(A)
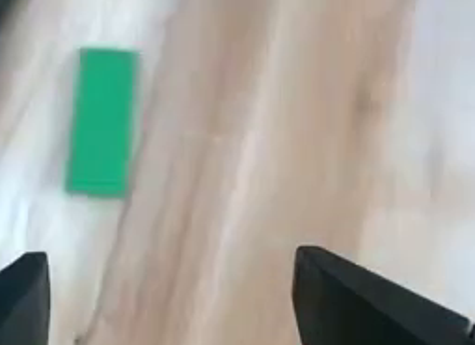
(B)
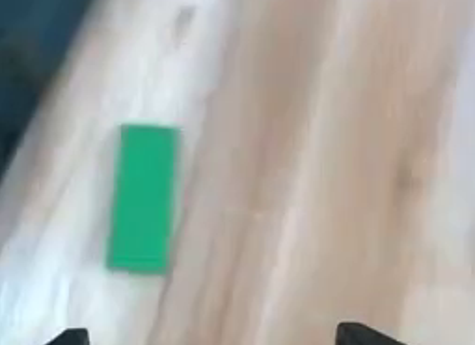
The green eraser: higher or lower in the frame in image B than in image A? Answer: lower
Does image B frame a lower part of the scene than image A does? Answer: no
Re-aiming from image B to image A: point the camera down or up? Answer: down
